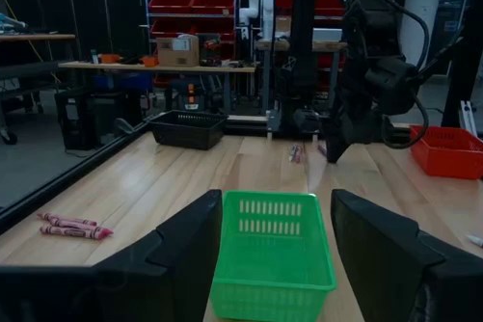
(1) Which sideways direction, right or left, would bring the gripper nearer to the reddish crayon at pixel (56, 222) as the camera sees it?
Solution: Left.
(2) Suppose the reddish crayon at pixel (56, 222) stays put and the gripper edges right from the camera's view. Does the gap between them shrink?
Solution: No.
